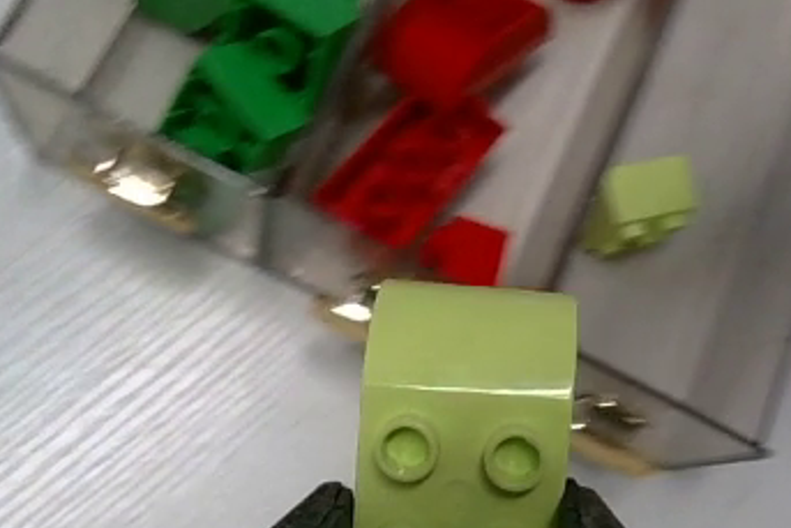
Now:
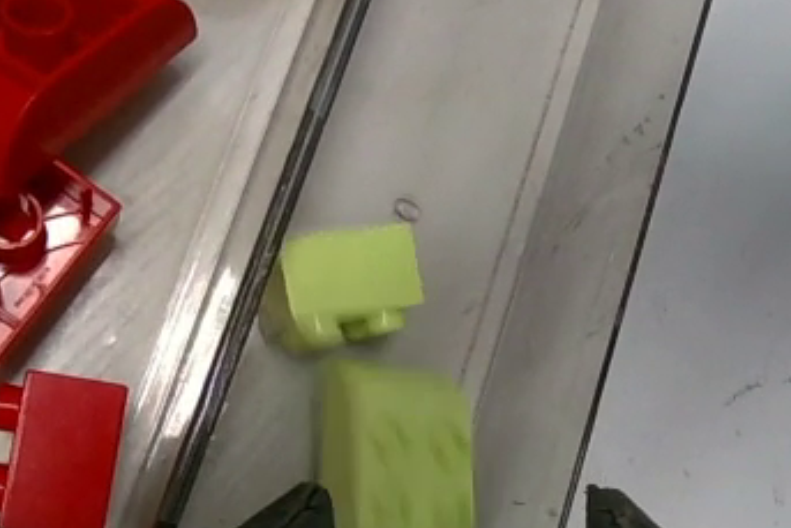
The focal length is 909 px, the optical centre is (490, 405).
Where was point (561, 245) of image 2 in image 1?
[788, 189]
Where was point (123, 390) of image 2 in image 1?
[510, 234]
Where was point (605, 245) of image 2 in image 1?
out of view
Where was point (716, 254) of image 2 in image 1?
out of view
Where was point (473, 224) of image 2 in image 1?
[720, 182]
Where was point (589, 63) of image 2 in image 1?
out of view
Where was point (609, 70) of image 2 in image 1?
out of view
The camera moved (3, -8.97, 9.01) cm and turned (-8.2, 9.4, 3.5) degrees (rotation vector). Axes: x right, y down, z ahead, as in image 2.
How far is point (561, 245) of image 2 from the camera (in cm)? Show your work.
In image 1: (788, 189)
Lens distortion: small
Corrected for the turn = (788, 189) rotated by (8.2, -9.4, -3.5) degrees = (622, 43)
Disparity in y = 43 - 245 = -202 px
Pixels from centre = 43 - 405 = -362 px
Depth = (focal length * move down - pixels from centre * move ahead) / disparity = (909 * (-8.97) - (-362) * 9.01) / (-202) = (-8153.73 - (-3261.62)) / (-202) = -4892.11 / (-202) = 24.2 cm
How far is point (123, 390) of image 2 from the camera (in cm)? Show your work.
In image 1: (510, 234)
Lens distortion: small
Corrected for the turn = (510, 234) rotated by (8.2, -9.4, -3.5) degrees = (342, 95)
Disparity in y = 95 - 390 = -295 px
Pixels from centre = 95 - 405 = -310 px
Depth = (focal length * move down - pixels from centre * move ahead) / disparity = (909 * (-8.97) - (-310) * 9.01) / (-295) = (-8153.73 - (-2793.1)) / (-295) = -5360.63 / (-295) = 18.2 cm
